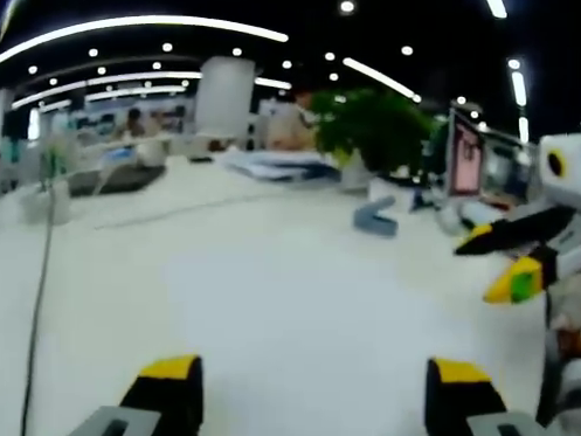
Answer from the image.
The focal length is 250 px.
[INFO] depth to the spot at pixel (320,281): 23 cm
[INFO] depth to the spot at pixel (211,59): 424 cm
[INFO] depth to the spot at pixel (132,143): 249 cm
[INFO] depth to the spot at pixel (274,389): 12 cm
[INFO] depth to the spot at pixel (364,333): 17 cm
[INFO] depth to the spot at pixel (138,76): 410 cm
